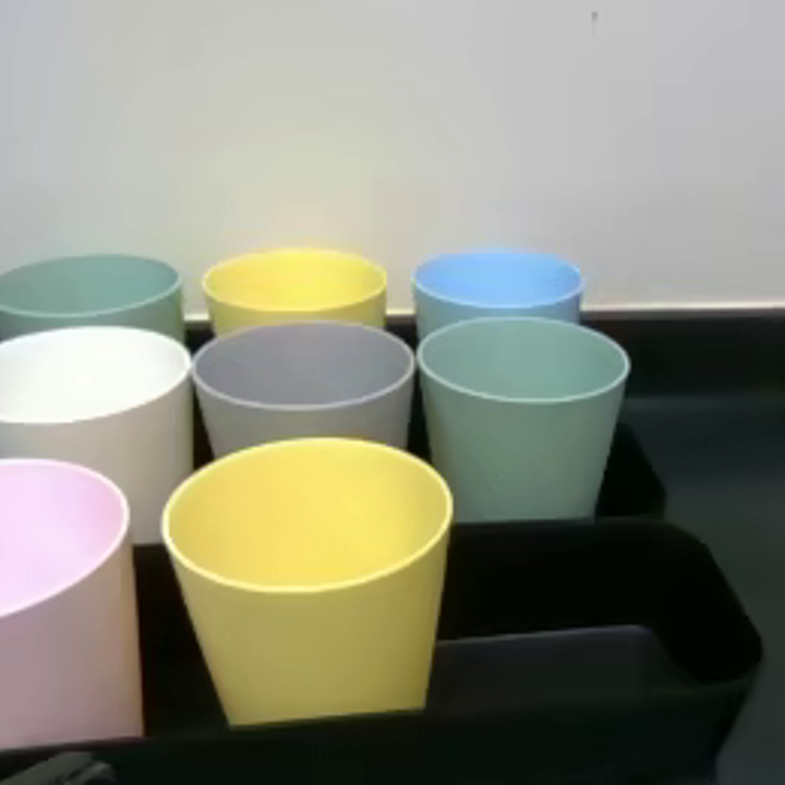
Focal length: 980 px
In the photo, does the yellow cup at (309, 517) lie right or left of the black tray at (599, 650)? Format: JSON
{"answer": "left"}
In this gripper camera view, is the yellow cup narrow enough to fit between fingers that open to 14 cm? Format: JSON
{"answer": true}
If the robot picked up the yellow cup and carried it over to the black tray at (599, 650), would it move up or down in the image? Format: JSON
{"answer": "down"}
